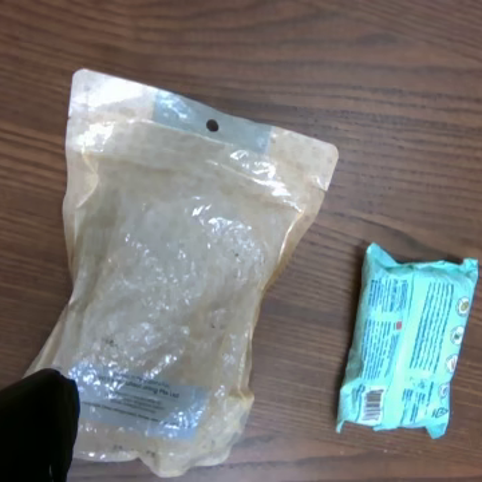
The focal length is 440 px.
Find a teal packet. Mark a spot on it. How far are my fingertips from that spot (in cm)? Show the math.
Where the fingertips would meet: pixel (272, 395), depth ≈ 9.5 cm
Teal packet: pixel (417, 293), depth ≈ 27.5 cm
Forward = object depth - fingertip depth = 27.5 - 9.5 = 18.0 cm
Right of the fingertips ≈ 9.0 cm
Down from the fingertips ≈ -0.1 cm
Total distance = √(forward² + right² + down²) = √(18.0² + 9.0² + (-0.1)²) = 20.1 cm
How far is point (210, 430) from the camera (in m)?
0.26
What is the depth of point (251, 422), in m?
0.30
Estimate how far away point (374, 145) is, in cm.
29.3
